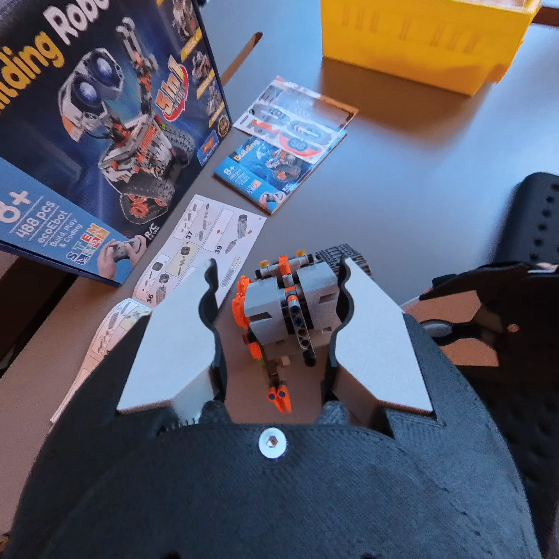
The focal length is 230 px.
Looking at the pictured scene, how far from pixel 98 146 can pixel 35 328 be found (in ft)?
0.923

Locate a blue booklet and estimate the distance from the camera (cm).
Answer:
(272, 169), 36.5 cm

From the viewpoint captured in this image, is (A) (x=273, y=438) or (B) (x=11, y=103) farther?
(B) (x=11, y=103)

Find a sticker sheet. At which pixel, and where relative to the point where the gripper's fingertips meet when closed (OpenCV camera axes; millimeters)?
(296, 118), offset (29, -254, 238)

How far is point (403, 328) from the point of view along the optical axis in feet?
0.272

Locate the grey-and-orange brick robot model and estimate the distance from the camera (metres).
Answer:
[284,314], 0.160 metres

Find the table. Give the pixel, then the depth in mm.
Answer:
(423, 196), 328 mm

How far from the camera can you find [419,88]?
1.263 ft

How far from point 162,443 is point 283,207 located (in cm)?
33.0

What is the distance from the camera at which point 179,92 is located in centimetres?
28.5

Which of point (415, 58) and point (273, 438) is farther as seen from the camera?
point (415, 58)

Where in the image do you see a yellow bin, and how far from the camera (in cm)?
(423, 39), 33.6 cm

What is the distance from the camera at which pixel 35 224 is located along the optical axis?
0.710 ft

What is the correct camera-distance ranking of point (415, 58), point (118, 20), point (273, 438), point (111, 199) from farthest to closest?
1. point (415, 58)
2. point (111, 199)
3. point (118, 20)
4. point (273, 438)

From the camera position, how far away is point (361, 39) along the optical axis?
0.374 m

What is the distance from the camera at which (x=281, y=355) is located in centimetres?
17.5

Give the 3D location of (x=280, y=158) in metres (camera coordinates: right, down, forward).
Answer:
(0.002, -0.190, 0.370)

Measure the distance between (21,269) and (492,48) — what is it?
0.738 metres

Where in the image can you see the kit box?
(100, 127)

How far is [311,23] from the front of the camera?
46.1cm

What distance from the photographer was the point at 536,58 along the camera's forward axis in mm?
378

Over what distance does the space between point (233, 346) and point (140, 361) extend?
23.1 centimetres

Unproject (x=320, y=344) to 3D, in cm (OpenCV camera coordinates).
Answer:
(3.1, 4.9, 17.6)
